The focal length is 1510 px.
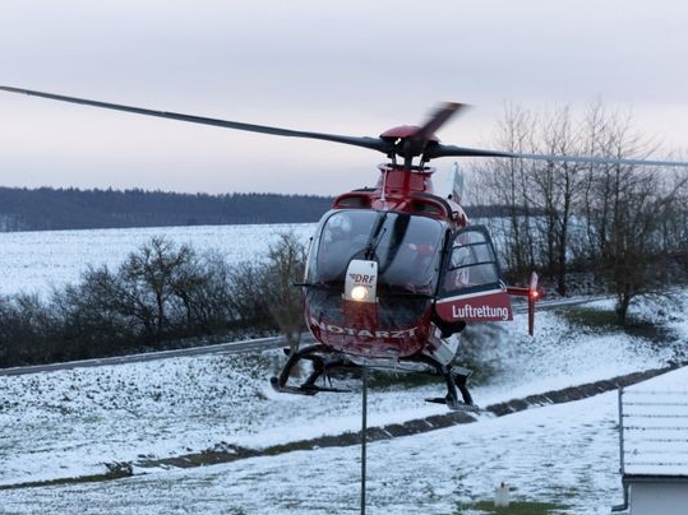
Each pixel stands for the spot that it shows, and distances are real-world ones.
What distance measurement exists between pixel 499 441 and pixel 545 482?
250 inches

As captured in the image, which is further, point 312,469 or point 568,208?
point 568,208

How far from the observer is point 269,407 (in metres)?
63.1

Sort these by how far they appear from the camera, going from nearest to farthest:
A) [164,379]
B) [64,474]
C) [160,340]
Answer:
[64,474] → [164,379] → [160,340]

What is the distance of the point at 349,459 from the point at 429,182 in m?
33.9

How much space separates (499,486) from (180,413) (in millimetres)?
17920

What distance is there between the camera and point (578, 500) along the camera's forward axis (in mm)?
48069

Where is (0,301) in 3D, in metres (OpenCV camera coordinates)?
(-17.20, 2.21, 75.72)

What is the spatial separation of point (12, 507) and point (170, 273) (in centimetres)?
3240

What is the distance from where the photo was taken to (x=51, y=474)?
173ft

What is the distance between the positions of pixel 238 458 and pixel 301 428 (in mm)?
4555

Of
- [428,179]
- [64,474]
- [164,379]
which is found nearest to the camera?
[428,179]

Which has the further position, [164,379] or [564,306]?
[564,306]

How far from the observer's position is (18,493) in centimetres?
4880

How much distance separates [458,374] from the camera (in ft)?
73.9

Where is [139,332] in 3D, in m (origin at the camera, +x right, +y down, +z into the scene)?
(-10.37, 3.80, 76.66)

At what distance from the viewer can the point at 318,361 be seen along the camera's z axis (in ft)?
75.0

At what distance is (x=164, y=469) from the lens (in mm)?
54413

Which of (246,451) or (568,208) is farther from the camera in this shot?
(568,208)

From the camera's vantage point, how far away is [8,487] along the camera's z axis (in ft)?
167

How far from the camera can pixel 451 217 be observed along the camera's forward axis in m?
21.4

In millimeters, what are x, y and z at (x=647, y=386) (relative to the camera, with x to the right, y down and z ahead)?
(12664, 5400, 62601)

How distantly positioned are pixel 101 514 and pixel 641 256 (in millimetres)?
40162
